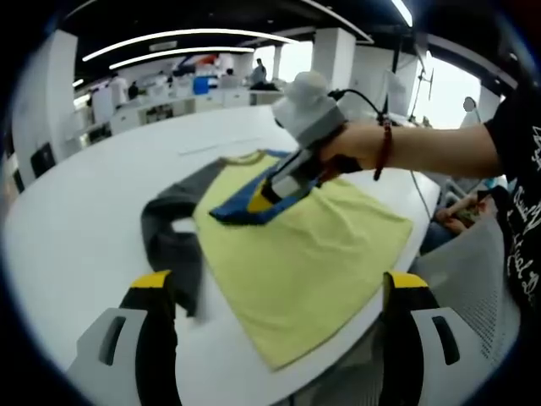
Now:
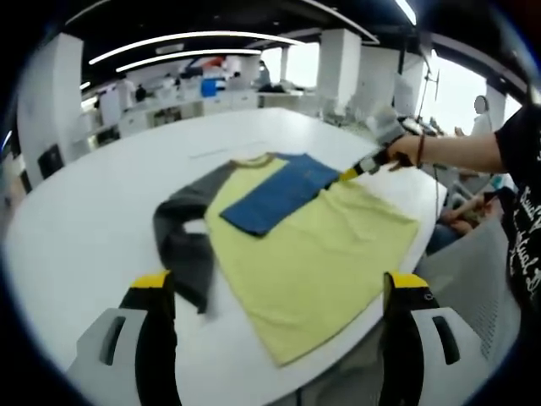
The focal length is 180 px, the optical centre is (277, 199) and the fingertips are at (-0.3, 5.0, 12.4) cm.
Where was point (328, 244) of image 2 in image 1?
[320, 244]
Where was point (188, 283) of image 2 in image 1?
[176, 284]
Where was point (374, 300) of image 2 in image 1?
[368, 301]
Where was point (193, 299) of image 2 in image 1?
[182, 301]
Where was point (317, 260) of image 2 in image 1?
[309, 260]
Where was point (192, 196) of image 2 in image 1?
[181, 194]
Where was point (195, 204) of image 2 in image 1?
[184, 202]
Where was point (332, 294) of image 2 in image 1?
[325, 295]
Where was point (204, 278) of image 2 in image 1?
[193, 279]
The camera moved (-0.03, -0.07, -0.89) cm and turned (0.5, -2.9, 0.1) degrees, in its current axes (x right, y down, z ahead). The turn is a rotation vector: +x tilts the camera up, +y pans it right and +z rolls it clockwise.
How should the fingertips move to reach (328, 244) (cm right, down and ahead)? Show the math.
Match in image 1: (320, 244)
Lens distortion: small
Without the rotation = (320, 244) rotated by (-0.5, 2.9, -0.1) degrees = (330, 246)
Parallax in x = 330 - 328 = 2 px, too small to triangulate
Estimated depth ≈ 26.5 cm
Right of the camera ≈ 7.9 cm
Down from the camera ≈ 7.1 cm
From the fingertips = (right, down, depth) - fingertips = (7.9, 7.1, 26.5) - (-0.3, 5.0, 12.4) = (8.2, 2.1, 14.1) cm
Would the fingertips close on that exact spot? no
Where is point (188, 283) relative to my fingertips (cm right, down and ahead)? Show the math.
Match in image 1: (176, 284)
Lens distortion: too large to triangulate
Estimated depth ≈ 18.1 cm
Right of the camera ≈ -10.8 cm
Down from the camera ≈ 10.2 cm
From the fingertips = (right, down, depth) - fingertips = (-10.8, 10.2, 18.1) - (-0.3, 5.0, 12.4) = (-10.5, 5.2, 5.7) cm
Would the fingertips close on that exact spot? no
